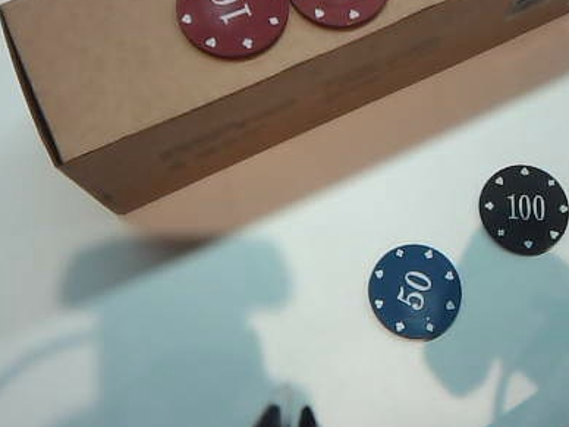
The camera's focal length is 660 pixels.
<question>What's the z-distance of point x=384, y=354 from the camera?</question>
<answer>27.3 cm.</answer>
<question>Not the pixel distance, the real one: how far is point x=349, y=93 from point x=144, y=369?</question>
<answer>13.8 cm.</answer>
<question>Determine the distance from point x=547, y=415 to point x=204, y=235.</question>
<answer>15.8 cm.</answer>
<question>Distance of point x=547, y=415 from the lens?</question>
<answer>26.5 cm.</answer>
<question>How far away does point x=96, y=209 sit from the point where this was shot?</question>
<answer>29.0 cm.</answer>
